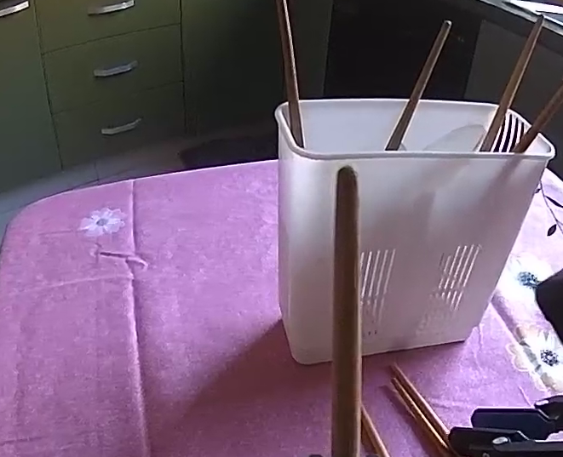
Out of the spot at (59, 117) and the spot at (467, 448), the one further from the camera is the spot at (59, 117).
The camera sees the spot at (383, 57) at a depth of 145 cm.
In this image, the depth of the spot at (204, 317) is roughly 37 cm.
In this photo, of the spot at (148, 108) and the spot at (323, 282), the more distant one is the spot at (148, 108).
